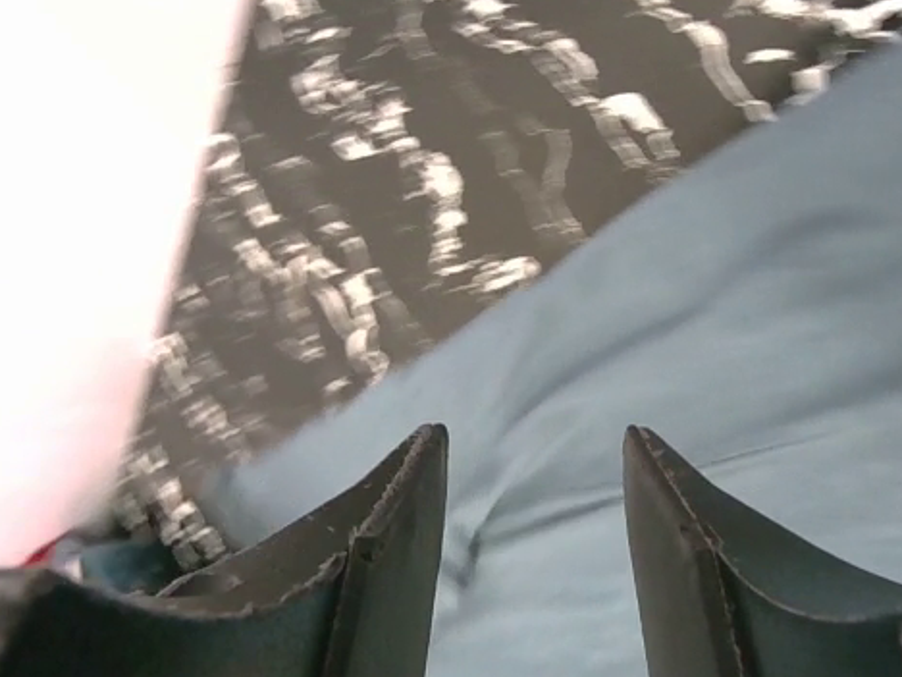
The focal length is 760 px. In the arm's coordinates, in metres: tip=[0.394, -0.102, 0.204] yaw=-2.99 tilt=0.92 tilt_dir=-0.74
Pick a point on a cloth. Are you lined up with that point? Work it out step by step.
Cloth: at (877, 313)
Spot straight below the gripper: (847, 319)
Offset right in the image ≈ 0.012 m
Offset up in the image ≈ 0.003 m
Image right, in the arm's axes = (cos(yaw), sin(yaw)) = (cos(-2.99), sin(-2.99)) = (-0.989, -0.151)
Image up, in the arm's axes = (-sin(yaw), cos(yaw)) = (0.151, -0.989)
Move = offset right · image right + offset up · image up = 0.012 · (-0.989, -0.151) + 0.003 · (0.151, -0.989) = (-0.011, -0.005) m
New position = tip + move = (0.394, -0.102) + (-0.011, -0.005) = (0.383, -0.107) m
Distance to move = √((-0.011)² + (-0.005)²) = 0.012 m
Lined up (within 0.02 m)? 0.012 < 0.02, so yes
